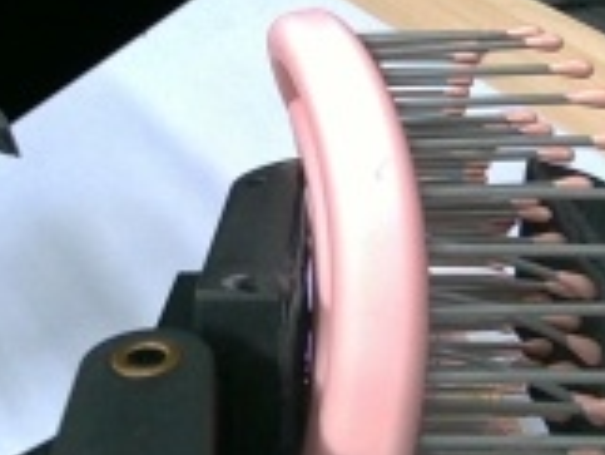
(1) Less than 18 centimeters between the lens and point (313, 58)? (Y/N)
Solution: Y.
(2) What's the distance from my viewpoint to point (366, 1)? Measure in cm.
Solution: Approximately 62.7 centimeters.
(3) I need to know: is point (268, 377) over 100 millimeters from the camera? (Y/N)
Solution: N.
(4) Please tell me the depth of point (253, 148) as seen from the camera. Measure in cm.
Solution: Approximately 54.0 centimeters.
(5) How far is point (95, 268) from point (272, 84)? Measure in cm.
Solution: Approximately 17.4 centimeters.
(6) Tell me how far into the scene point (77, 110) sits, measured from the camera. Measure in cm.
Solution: Approximately 60.6 centimeters.
